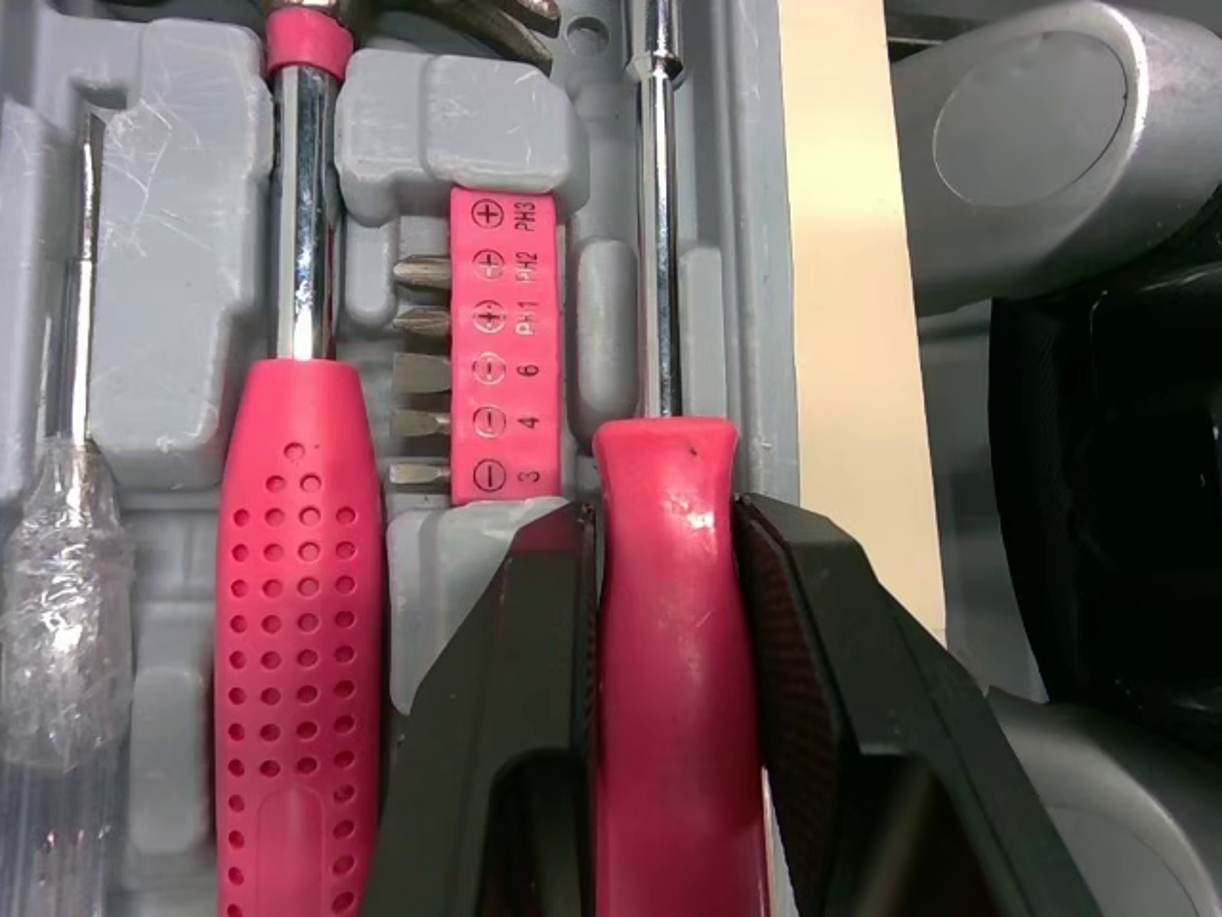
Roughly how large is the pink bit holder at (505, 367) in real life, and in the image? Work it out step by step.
Real span ≈ 4.8 cm
Edges: (505, 193), (505, 499)
Apparent span = 499 - 193 = 306 px
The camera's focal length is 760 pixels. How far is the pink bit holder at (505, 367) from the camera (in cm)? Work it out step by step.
Distance = focal length × real span / apparent span = 760 × 4.8 / 306 = 11.9 cm
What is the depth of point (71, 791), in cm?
10.5
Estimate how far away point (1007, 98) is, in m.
0.240
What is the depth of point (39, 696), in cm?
10.5
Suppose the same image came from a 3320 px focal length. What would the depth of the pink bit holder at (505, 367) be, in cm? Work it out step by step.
Distance = focal length × real span / apparent span = 3320 × 4.8 / 306 = 52.1 cm
